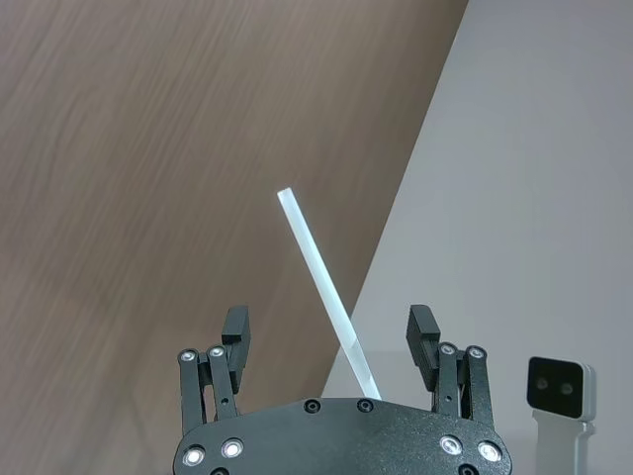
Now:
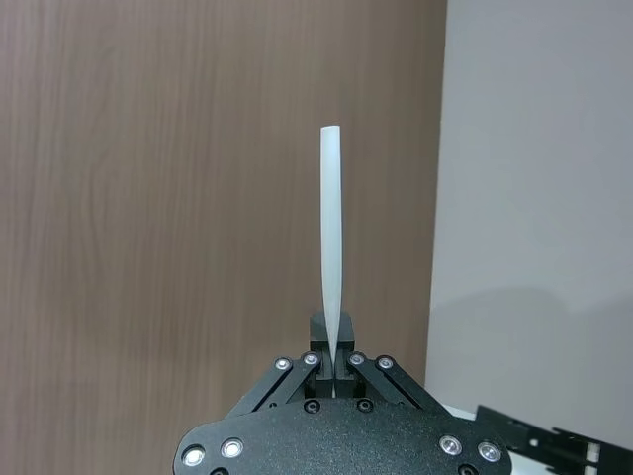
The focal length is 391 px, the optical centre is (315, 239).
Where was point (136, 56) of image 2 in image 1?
[172, 26]
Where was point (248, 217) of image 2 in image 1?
[219, 200]
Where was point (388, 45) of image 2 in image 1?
[386, 103]
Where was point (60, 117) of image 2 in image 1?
[88, 48]
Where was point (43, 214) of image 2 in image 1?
[39, 122]
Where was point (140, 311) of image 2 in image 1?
[92, 245]
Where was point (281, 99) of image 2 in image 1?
[282, 111]
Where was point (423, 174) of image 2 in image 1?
[383, 226]
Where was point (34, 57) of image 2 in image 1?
out of view
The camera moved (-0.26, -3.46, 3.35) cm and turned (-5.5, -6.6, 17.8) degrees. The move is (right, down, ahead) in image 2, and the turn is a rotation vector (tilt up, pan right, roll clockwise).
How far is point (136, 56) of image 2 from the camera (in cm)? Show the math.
In image 1: (172, 26)
Lens distortion: small
Without the rotation = (172, 26) rotated by (5.5, 6.6, -17.8) degrees = (151, 35)
Disparity in y = 35 - 56 = -21 px
Pixels from centre = 35 - 239 = -204 px
Depth = (focal length × move down - pixels from centre × move ahead) / disparity = (391 × (-3.46) - (-204) × 3.35) / (-21) = (-1352.86 - (-683.4)) / (-21) = -669.46 / (-21) = 31.9 cm
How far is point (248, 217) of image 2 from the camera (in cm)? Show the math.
In image 1: (219, 200)
Lens distortion: small
Without the rotation = (219, 200) rotated by (5.5, 6.6, -17.8) degrees = (251, 188)
Disparity in y = 188 - 217 = -29 px
Pixels from centre = 188 - 239 = -51 px
Depth = (focal length × move down - pixels from centre × move ahead) / disparity = (391 × (-3.46) - (-51) × 3.35) / (-29) = (-1352.86 - (-170.85)) / (-29) = -1182.01 / (-29) = 40.8 cm
